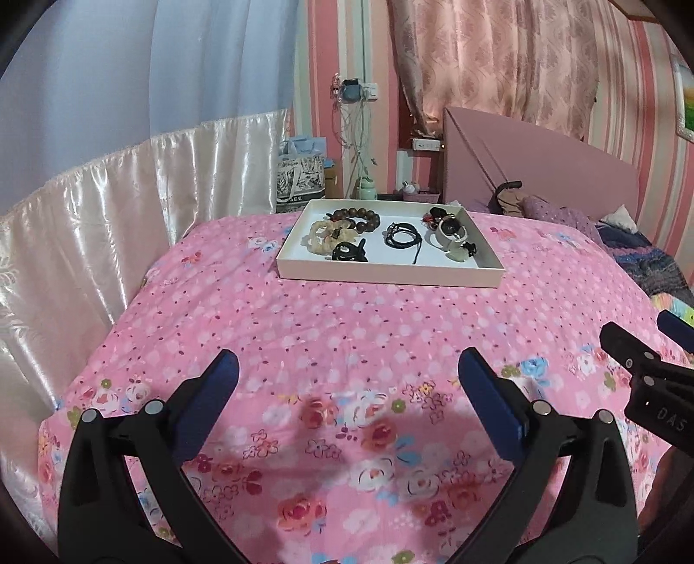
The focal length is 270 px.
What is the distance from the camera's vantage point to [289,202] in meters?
0.991

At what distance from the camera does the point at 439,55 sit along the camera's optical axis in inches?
36.03

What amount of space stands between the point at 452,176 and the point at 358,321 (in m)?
1.196

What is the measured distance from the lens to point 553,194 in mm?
1227

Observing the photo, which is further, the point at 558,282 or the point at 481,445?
the point at 558,282

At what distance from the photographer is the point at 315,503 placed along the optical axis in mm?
156

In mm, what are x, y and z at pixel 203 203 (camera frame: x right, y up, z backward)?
(-360, 195, -586)

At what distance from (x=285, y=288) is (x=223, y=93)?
54.1cm

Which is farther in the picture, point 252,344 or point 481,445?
point 252,344

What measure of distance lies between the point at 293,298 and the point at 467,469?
0.292 meters

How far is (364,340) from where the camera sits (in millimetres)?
298

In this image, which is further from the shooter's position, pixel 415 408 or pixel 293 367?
pixel 293 367

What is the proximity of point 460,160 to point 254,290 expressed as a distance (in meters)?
1.256

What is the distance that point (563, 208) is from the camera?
1.007 metres

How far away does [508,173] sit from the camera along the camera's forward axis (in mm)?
1199

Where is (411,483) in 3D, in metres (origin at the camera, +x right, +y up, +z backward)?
(0.052, -0.163, -0.167)

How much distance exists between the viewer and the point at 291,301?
1.158 feet

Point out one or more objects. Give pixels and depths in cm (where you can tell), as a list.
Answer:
- white-strapped watch [451, 230]: 47.8 cm
- cream bead bracelet [323, 237]
- shallow white tray [391, 274]: 36.5 cm
- black coiled cord [404, 235]
- pink headboard [543, 161]: 115.0 cm
- pale green pendant [460, 255]: 41.7 cm
